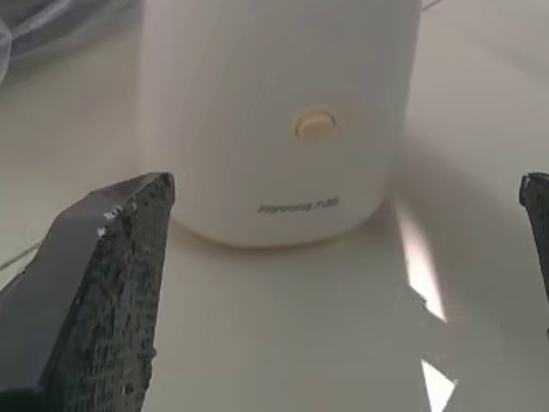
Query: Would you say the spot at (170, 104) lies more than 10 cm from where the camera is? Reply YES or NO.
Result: YES.
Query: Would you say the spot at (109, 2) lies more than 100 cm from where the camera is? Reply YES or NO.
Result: NO.
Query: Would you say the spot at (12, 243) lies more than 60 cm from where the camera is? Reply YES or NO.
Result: NO.
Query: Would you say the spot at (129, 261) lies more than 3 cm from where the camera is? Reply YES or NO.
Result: YES.
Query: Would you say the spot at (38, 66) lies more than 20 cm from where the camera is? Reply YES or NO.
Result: YES.
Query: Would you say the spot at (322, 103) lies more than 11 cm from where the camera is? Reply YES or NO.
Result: YES.
